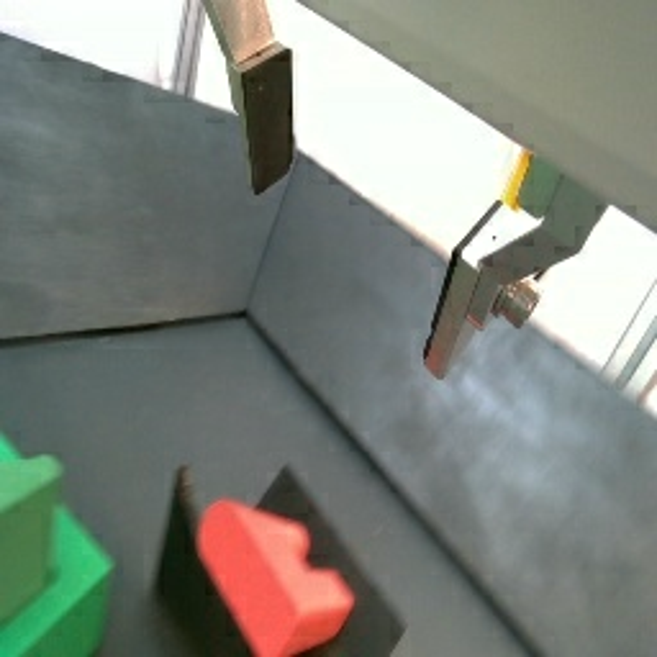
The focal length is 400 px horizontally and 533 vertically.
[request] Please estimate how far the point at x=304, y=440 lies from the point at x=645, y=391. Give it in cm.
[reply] 36
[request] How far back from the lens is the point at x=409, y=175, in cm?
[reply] 59
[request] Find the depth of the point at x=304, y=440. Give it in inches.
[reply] 16
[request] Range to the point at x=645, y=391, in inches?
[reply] 16
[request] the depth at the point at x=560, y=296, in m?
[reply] 0.50
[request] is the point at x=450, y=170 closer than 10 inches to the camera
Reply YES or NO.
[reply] NO
